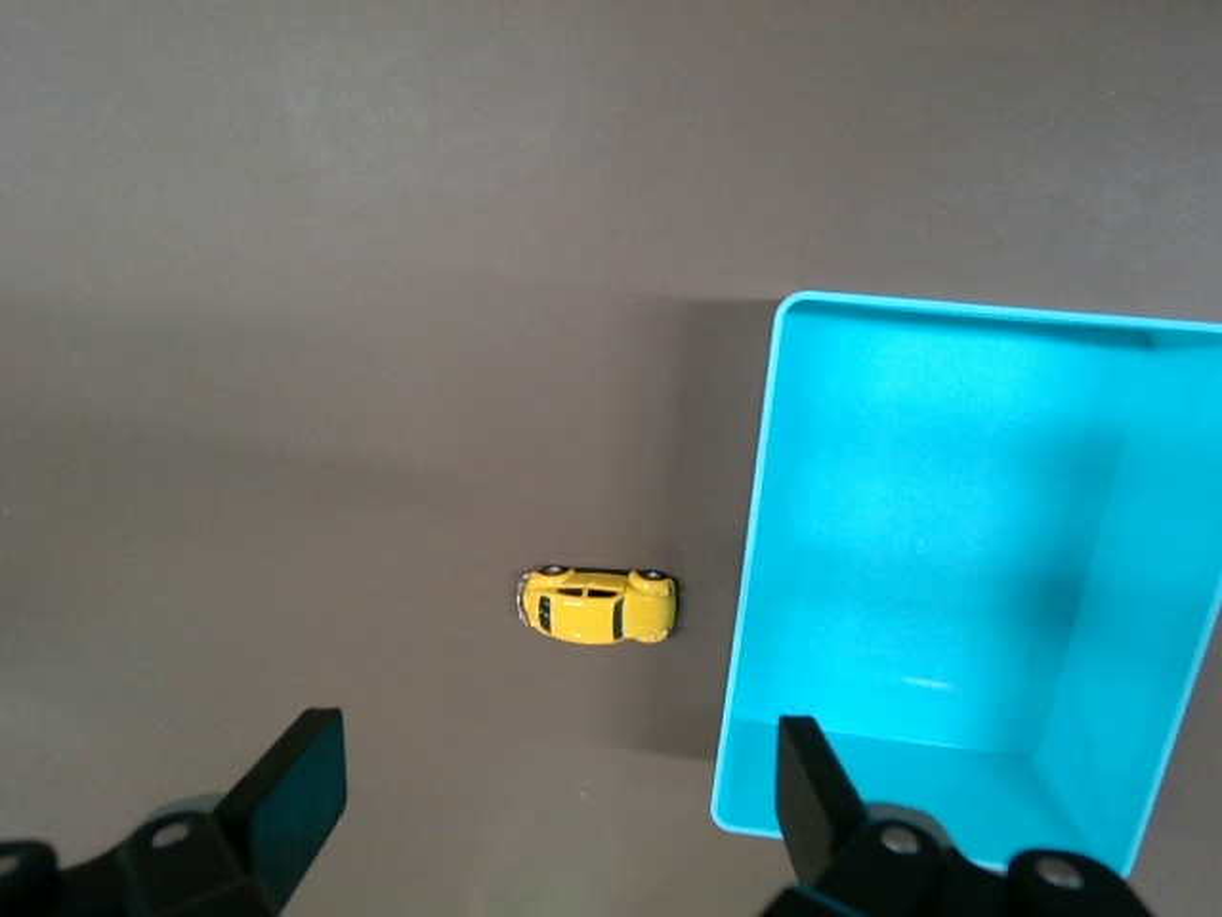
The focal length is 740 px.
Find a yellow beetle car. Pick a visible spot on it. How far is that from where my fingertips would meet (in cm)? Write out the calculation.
Where the fingertips would meet: pixel (567, 730), depth ≈ 16.4 cm
Yellow beetle car: pixel (569, 602), depth ≈ 49.3 cm
Ahead = object depth - fingertip depth = 49.3 - 16.4 = 32.9 cm
Right of the fingertips ≈ -2.0 cm
Down from the fingertips ≈ 3.4 cm
Distance = √(ahead² + right² + down²) = √(32.9² + (-2.0)² + 3.4²) = 33.1 cm
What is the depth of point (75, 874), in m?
0.105
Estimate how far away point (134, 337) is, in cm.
51.3
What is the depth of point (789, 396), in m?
0.468
